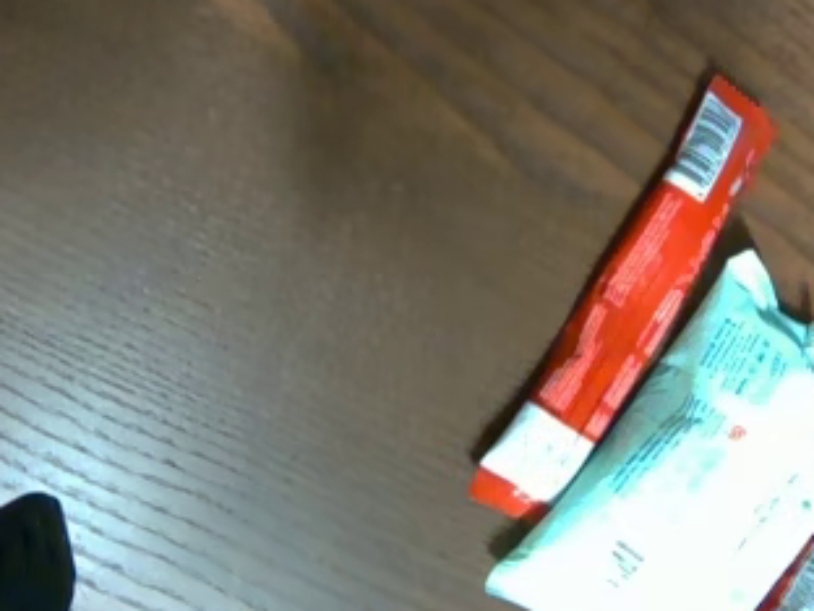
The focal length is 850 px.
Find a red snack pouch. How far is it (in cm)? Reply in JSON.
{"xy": [606, 348], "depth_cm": 26.9}
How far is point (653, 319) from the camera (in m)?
0.269
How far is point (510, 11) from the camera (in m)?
0.268
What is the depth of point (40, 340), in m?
0.246
